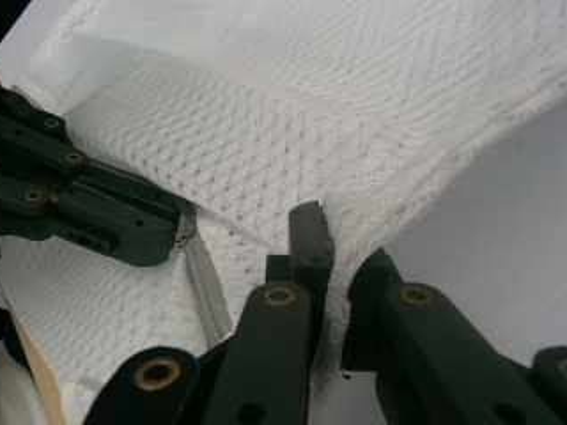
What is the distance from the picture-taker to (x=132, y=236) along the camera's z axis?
131mm

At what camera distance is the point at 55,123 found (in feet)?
0.520

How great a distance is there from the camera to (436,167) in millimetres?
86

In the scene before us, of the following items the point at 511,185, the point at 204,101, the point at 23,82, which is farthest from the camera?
the point at 23,82

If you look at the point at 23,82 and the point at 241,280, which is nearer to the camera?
the point at 241,280

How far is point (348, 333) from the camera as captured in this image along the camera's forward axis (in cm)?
7.7

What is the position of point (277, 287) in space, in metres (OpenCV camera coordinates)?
(-0.001, 0.014, 0.072)

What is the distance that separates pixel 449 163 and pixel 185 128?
0.114 m

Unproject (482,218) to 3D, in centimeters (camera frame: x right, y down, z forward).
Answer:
(6.2, 0.2, 11.8)

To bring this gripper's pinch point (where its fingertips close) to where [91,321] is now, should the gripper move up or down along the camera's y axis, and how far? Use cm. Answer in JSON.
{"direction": "down", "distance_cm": 4.1}

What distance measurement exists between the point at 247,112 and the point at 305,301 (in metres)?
0.101

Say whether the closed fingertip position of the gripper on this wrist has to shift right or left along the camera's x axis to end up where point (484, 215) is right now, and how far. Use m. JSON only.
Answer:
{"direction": "right", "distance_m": 0.052}

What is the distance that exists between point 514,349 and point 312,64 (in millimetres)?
133

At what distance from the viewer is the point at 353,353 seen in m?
0.078

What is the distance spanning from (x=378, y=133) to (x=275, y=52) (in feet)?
0.309

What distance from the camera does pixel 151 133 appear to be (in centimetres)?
17.1

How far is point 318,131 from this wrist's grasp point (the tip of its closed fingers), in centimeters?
3.7

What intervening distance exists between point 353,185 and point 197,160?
0.212 ft

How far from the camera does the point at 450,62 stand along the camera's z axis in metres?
0.126

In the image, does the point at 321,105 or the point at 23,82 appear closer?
the point at 321,105

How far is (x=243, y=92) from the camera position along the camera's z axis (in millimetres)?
159

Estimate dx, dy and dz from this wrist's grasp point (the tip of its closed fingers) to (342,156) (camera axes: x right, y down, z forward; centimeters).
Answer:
(0.7, -2.4, 0.7)

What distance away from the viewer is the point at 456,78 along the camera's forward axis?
12.0 centimetres

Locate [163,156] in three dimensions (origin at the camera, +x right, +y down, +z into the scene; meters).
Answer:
(-0.049, -0.023, 0.158)

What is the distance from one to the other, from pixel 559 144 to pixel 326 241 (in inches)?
3.37

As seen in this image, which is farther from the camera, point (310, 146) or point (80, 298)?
point (80, 298)

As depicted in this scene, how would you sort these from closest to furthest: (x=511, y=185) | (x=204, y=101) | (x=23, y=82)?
(x=511, y=185)
(x=204, y=101)
(x=23, y=82)
